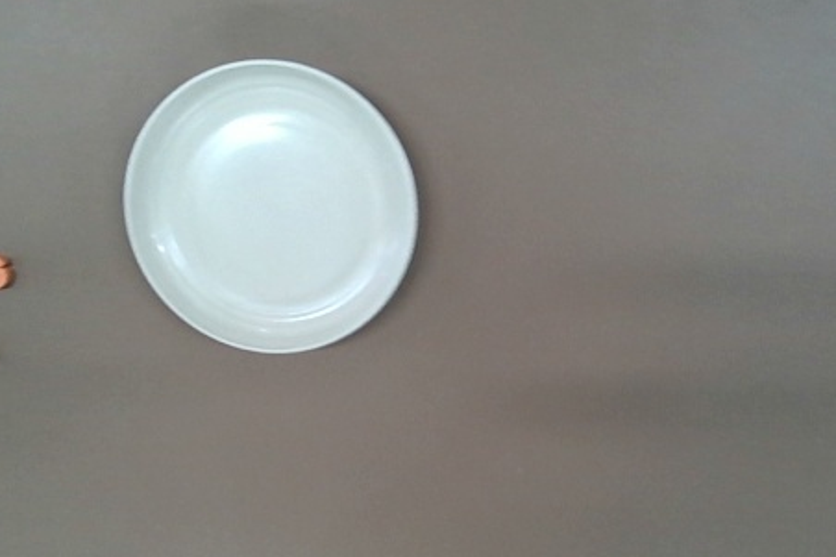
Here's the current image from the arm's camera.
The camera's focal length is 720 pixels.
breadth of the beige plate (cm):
20.1
